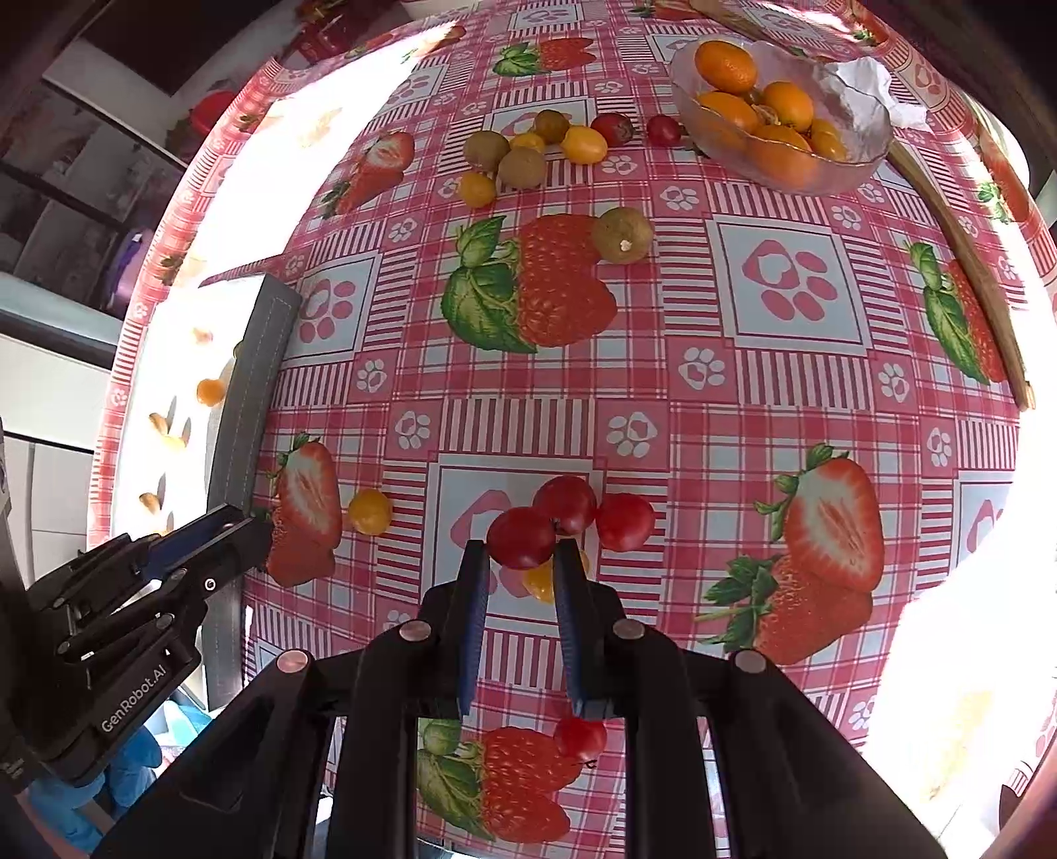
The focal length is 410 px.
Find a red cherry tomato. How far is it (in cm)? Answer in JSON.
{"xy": [520, 537], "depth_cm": 11.6}
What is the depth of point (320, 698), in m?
0.061
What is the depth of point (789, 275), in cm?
14.3
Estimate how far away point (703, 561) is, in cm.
14.0
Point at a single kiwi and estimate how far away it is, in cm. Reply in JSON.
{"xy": [623, 236], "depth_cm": 14.6}
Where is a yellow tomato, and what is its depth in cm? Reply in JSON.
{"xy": [539, 582], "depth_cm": 13.8}
